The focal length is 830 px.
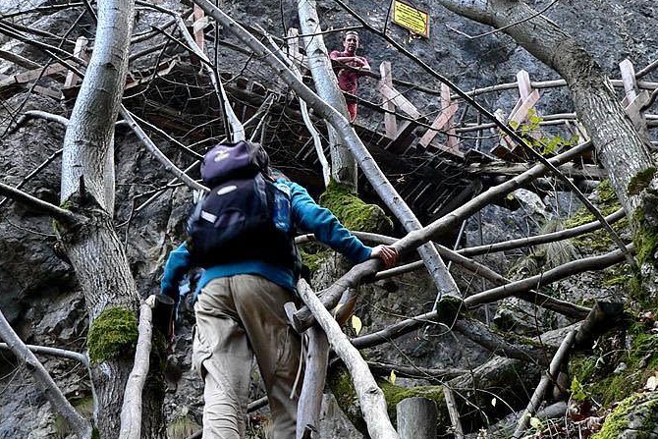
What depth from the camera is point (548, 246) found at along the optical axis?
705cm

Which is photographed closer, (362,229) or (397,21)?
(362,229)

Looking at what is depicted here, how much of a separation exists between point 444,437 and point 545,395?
809 mm

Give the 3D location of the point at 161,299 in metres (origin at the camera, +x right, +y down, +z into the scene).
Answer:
(-0.85, 0.41, 4.22)

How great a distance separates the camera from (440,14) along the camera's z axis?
15.8 metres

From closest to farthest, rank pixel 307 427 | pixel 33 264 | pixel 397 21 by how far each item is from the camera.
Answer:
1. pixel 307 427
2. pixel 33 264
3. pixel 397 21

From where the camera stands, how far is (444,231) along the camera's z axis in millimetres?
4100

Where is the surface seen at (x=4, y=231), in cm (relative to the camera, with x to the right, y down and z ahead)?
(-374, 14, 955)

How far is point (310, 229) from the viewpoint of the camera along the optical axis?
3.83 metres

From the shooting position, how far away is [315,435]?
10.0 feet

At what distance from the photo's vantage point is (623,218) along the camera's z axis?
22.7 feet

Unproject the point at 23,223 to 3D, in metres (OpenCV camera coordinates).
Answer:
(-3.58, 0.05, 9.69)

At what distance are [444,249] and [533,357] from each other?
3.16 feet

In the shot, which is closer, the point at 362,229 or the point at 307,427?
the point at 307,427

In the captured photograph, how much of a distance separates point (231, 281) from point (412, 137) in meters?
6.71

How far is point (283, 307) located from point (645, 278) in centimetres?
225

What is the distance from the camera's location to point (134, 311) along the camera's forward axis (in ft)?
14.5

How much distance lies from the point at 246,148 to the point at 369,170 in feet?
4.72

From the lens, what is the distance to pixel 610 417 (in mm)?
3396

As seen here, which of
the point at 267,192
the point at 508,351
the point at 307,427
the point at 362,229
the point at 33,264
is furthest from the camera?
the point at 33,264

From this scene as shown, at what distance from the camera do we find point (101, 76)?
4982 mm

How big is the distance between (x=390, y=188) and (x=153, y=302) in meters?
1.72

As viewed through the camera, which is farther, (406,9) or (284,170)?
(406,9)
